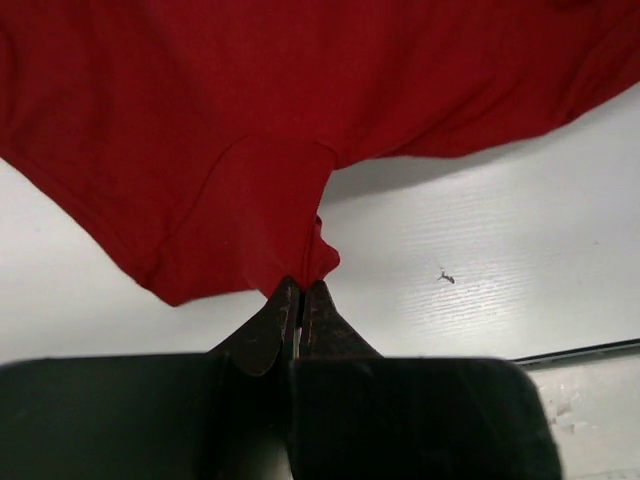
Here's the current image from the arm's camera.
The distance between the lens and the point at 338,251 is 29.2 cm.
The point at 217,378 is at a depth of 4.0 cm.
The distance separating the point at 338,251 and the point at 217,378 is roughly 25.3 cm.
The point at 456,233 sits 29.0 cm from the camera.
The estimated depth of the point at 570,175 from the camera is 28.6 cm.
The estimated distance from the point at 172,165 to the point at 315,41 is 13.1 cm.
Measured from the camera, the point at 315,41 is 25.3 cm away.
